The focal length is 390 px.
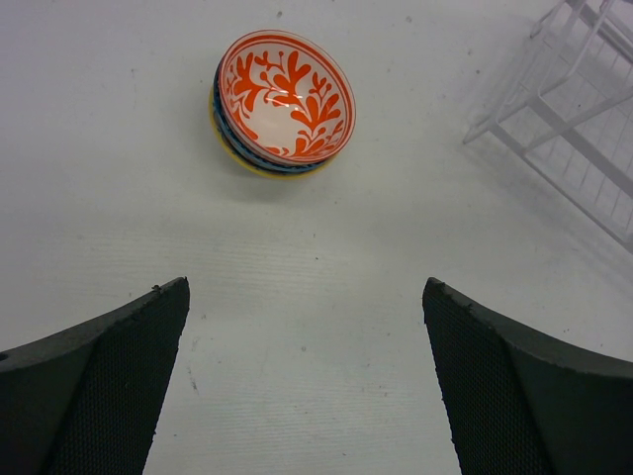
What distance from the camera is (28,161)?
12.21 inches

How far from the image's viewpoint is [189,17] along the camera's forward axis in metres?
0.378

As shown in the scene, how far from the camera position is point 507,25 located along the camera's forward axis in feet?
1.702

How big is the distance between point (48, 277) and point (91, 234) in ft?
0.147

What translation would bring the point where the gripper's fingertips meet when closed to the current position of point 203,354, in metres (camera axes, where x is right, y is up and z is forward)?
(-0.092, -0.071, 0.173)

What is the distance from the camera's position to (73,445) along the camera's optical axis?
83 millimetres

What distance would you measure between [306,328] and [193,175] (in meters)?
0.172

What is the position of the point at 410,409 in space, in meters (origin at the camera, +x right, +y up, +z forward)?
(0.084, -0.162, 0.368)

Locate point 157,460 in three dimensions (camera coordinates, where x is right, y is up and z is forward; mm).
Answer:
(-128, -171, 296)

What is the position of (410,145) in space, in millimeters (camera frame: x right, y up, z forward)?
(98, 105, 429)

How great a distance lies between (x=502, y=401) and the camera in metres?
0.083

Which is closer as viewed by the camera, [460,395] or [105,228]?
[460,395]

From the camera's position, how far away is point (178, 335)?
14.2cm

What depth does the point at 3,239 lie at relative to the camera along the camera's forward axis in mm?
294

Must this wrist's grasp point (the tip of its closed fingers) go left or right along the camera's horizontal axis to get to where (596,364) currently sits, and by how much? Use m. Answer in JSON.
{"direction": "right", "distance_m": 0.057}

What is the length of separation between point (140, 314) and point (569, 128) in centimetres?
39.1

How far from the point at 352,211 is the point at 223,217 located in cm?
12.8

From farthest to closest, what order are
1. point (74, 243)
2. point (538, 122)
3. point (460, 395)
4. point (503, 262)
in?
point (538, 122) > point (503, 262) > point (74, 243) > point (460, 395)

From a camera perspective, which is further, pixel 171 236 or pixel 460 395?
pixel 171 236

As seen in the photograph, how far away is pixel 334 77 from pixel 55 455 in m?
0.320

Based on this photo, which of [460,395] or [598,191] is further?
[598,191]

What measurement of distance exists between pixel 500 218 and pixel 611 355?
21.6cm

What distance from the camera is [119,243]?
31.9 centimetres

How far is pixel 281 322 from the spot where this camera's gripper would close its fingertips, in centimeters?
20.7

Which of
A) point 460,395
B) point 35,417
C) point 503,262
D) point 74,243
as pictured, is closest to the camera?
point 35,417

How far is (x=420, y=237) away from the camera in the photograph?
40.9cm

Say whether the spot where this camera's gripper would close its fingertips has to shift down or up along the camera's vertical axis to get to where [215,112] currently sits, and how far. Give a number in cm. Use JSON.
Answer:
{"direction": "up", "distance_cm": 12.5}
